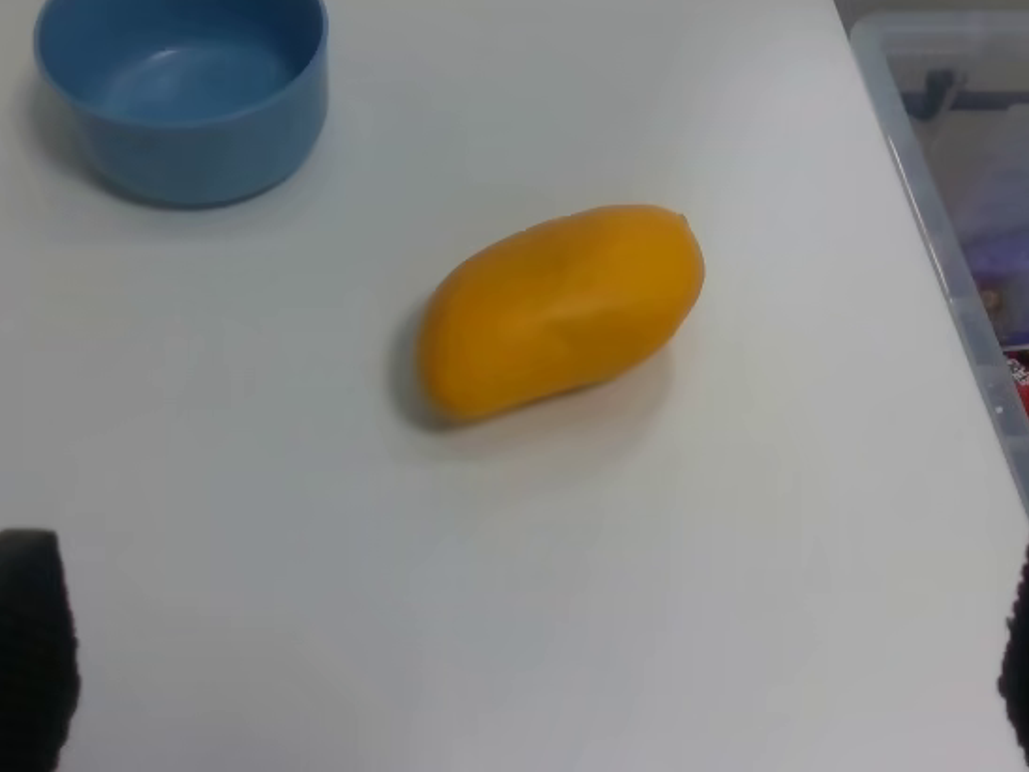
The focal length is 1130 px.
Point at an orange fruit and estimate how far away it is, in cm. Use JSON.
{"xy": [560, 308], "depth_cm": 40.0}
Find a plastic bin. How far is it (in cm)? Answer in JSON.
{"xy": [977, 117], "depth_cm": 62.3}
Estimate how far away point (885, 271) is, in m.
0.482
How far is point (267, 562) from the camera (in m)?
0.389
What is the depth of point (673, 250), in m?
0.421
